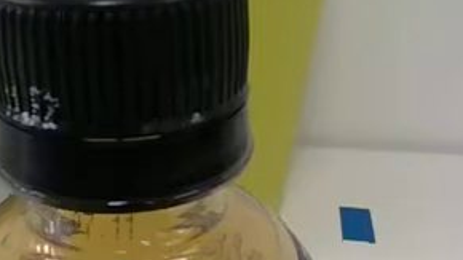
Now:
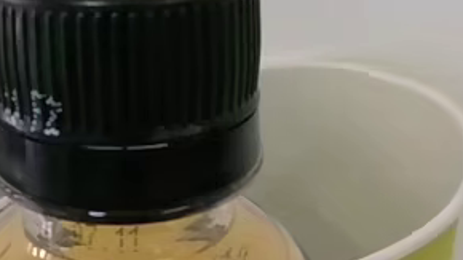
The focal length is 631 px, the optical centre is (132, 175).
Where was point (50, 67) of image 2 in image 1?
on the gripper
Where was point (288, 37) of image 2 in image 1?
out of view
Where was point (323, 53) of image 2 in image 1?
out of view
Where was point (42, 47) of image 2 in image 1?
on the gripper
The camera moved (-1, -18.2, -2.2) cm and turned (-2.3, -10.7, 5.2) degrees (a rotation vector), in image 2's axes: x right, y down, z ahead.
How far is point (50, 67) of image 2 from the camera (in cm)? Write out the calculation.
Same point in image 1: it moves with the camera, so can't triangulate
Depth ≈ 7.2 cm
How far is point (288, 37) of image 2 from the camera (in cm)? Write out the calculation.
Same point in image 1: out of view, so can't triangulate
Depth ≈ 37.4 cm
